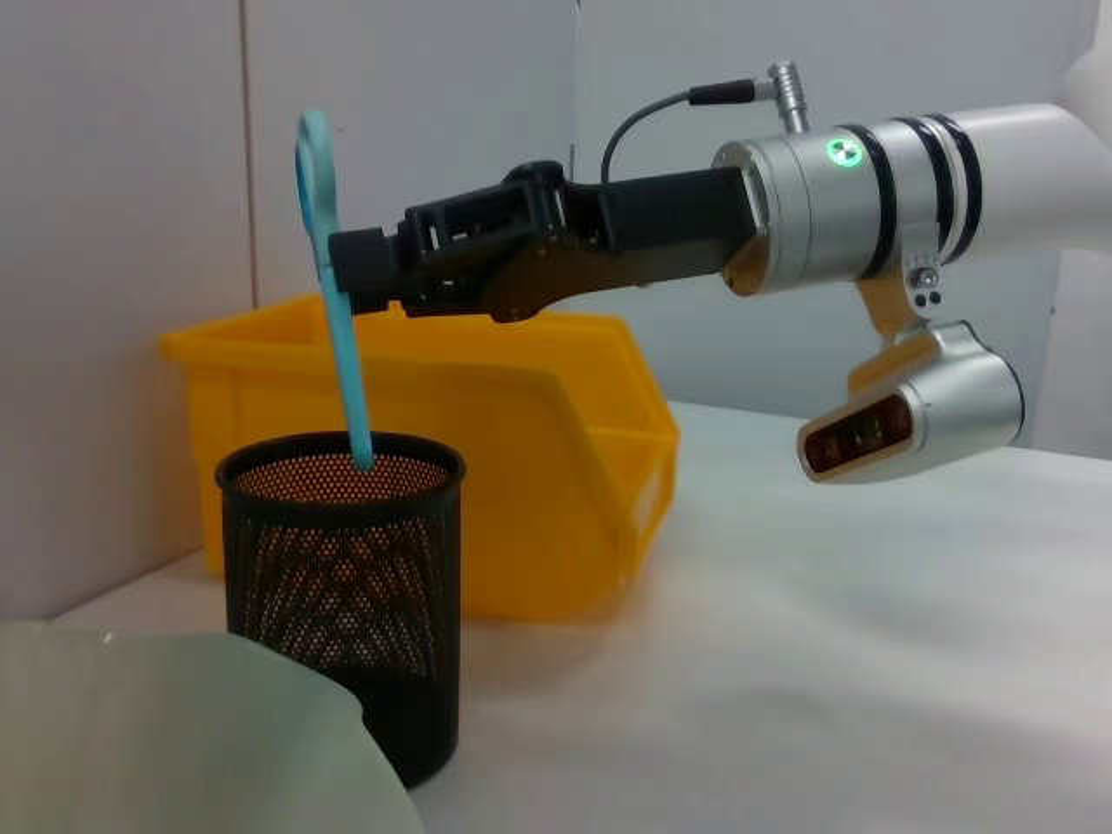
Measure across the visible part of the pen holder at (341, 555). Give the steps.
Physical span ~ 7.6 cm
Edges: (227, 606), (460, 611)
Apparent span = sqrt((460 - 227)**2 + (611 - 606)**2) = 233 px
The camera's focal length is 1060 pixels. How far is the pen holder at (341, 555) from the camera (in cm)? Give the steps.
Depth = focal length * physical span / apparent span = 1060 * 7.6 / 233 = 34.6 cm
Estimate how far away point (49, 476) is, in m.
0.456
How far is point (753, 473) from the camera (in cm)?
69.3
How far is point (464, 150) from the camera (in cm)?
73.1
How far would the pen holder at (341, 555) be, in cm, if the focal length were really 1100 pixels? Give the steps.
Depth = focal length * physical span / apparent span = 1100 * 7.6 / 233 = 35.9 cm
